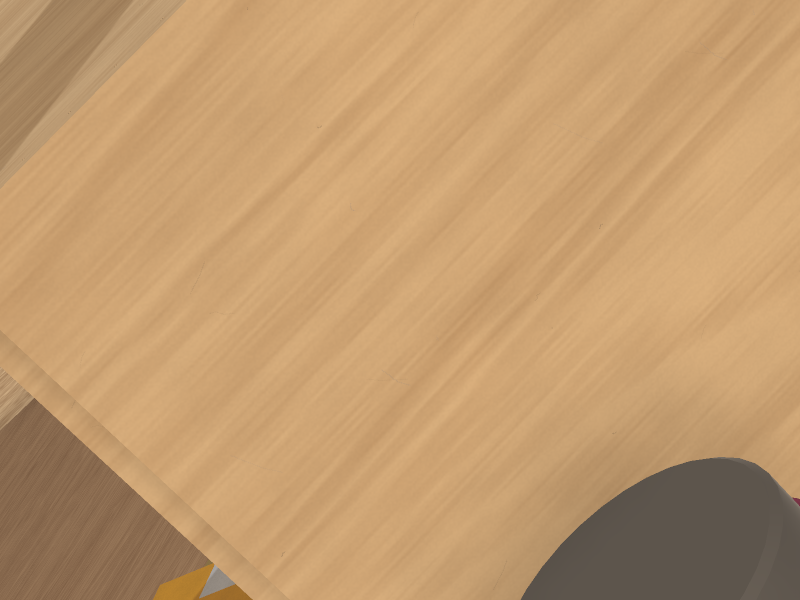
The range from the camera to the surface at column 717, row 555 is 548 mm.
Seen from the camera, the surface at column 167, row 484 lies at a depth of 587 mm.
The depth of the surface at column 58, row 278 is 568 mm.
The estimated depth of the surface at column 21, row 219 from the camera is 563 mm.
